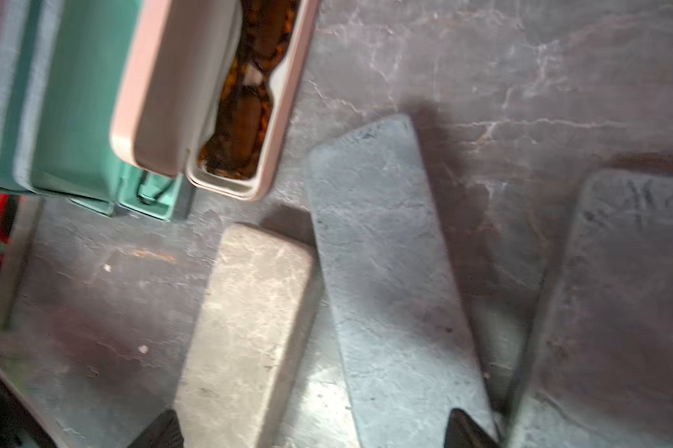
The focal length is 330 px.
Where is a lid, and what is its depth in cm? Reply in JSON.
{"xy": [186, 39], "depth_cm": 19.5}
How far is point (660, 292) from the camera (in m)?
0.126
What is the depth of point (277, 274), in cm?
19.3
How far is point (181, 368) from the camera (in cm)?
25.7
